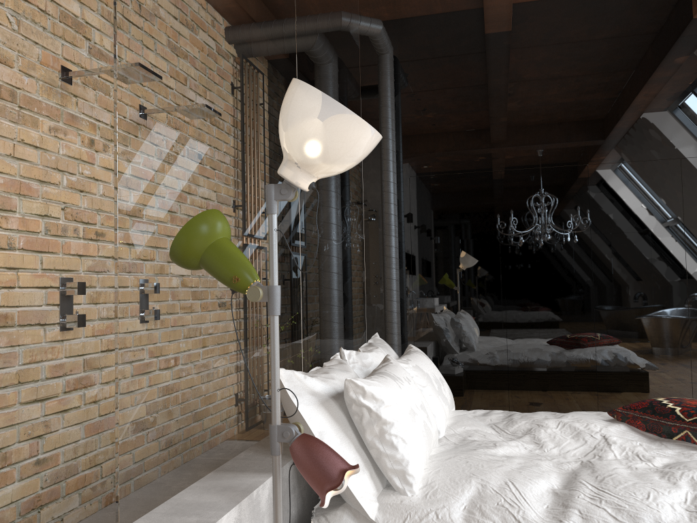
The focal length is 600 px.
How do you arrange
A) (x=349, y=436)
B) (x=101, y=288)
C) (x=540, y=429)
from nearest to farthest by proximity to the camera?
(x=349, y=436) < (x=540, y=429) < (x=101, y=288)

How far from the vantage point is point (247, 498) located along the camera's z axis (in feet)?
5.48

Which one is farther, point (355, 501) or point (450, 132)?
point (450, 132)

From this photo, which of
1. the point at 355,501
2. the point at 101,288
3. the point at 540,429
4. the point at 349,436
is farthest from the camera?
the point at 101,288

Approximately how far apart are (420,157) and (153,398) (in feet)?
12.6

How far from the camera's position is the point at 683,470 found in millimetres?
2067

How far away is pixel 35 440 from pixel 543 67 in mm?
4349

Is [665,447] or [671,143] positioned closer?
[665,447]

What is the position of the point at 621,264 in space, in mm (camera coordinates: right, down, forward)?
(2101, 24, 4640)

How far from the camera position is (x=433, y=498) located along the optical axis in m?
1.88

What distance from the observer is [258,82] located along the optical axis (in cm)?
240

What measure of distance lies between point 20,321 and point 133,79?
1.47 m

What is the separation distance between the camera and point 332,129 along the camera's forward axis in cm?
138

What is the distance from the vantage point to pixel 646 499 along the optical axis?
1841 mm

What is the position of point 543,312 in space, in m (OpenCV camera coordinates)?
(1.54, 0.40, 4.76)

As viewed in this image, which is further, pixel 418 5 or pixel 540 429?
pixel 418 5

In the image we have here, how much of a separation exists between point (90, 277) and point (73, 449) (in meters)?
0.81

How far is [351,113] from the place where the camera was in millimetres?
1374

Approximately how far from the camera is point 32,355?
2.60 m

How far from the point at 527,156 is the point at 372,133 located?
12.2 ft

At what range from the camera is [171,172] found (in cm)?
174

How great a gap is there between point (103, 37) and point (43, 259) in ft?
4.11

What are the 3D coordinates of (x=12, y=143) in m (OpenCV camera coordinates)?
(-1.41, -0.49, 2.53)
